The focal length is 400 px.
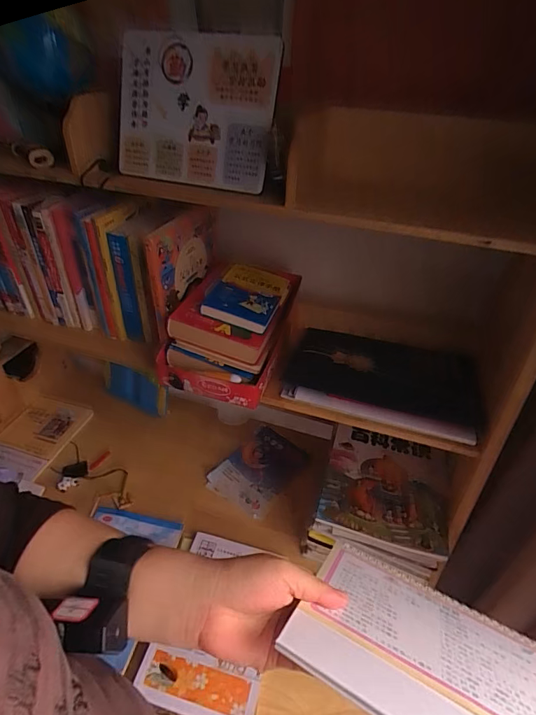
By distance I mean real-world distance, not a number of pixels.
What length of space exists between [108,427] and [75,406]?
0.109 metres

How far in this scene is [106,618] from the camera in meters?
0.272

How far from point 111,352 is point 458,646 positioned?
0.654 m

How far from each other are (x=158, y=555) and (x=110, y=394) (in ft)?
2.713

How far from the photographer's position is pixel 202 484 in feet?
2.936

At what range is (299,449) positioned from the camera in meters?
0.973

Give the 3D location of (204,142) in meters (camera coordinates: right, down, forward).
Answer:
(-0.086, -0.293, 0.547)

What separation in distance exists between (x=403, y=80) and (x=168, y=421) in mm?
849

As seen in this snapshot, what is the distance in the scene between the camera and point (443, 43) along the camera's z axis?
1.494ft

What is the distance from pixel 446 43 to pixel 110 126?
0.449m

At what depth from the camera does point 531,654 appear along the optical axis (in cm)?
33.8

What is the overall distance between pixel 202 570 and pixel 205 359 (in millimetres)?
381

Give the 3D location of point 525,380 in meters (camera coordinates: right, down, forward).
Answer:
(0.335, 0.030, 0.522)

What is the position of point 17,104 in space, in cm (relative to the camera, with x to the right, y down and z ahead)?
(-39.7, -40.0, 63.5)

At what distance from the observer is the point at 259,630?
0.300 metres

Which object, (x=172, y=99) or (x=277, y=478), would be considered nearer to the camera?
(x=172, y=99)

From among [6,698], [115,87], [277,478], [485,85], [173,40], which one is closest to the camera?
[6,698]

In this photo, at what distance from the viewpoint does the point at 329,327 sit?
80.9 centimetres

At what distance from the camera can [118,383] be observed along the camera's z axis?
3.512 ft

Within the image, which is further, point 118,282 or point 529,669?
point 118,282

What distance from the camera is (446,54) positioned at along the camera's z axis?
0.492 metres

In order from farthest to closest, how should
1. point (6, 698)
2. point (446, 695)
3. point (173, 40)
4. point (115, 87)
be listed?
point (115, 87) > point (173, 40) > point (446, 695) > point (6, 698)

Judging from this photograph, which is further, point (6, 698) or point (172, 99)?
point (172, 99)
